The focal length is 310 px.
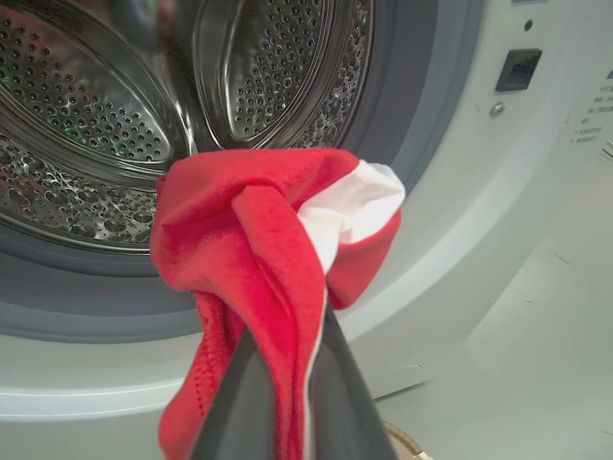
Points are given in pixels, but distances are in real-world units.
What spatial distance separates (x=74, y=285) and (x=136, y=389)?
102 mm

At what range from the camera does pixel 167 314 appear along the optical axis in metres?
0.201

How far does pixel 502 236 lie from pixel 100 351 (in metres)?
0.296

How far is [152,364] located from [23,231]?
0.129 m

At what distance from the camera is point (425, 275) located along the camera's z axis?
24.1 centimetres

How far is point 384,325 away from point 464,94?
188 millimetres

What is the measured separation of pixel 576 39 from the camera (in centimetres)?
14.4

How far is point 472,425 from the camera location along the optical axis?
0.431 metres

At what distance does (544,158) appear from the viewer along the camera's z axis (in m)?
0.183

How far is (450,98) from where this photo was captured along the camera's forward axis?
0.151 metres

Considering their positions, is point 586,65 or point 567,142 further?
point 567,142

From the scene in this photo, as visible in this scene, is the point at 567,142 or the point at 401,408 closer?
the point at 567,142

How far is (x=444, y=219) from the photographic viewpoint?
0.715 ft

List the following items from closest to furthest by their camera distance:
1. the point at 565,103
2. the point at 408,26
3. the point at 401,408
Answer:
the point at 408,26 → the point at 565,103 → the point at 401,408

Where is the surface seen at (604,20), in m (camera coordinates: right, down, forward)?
(0.137, -0.097, 0.135)

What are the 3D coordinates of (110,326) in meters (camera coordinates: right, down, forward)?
(-0.123, 0.061, 0.190)

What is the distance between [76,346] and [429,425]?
442mm

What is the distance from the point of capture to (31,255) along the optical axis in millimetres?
184

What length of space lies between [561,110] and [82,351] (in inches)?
12.70

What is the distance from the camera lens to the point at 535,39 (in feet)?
0.476

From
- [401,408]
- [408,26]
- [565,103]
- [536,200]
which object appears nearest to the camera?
[408,26]

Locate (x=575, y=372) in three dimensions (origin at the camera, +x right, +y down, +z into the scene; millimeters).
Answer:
(431, 229, 491)
